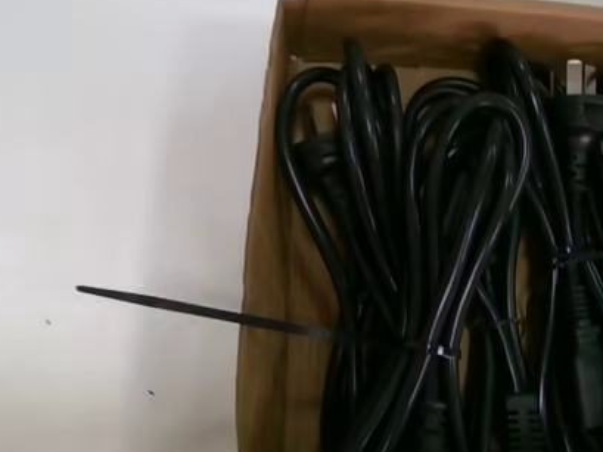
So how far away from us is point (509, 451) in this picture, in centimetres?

22.1

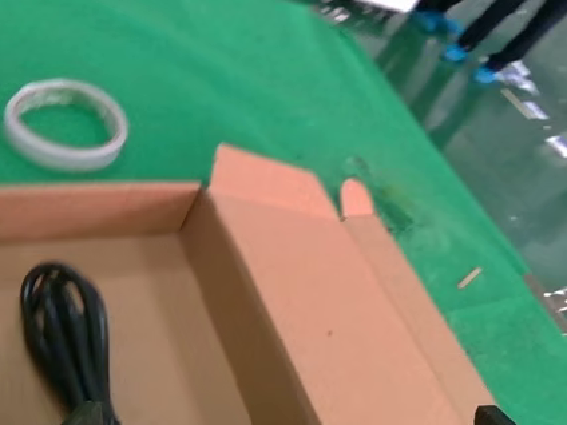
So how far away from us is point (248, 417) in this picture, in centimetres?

33.0

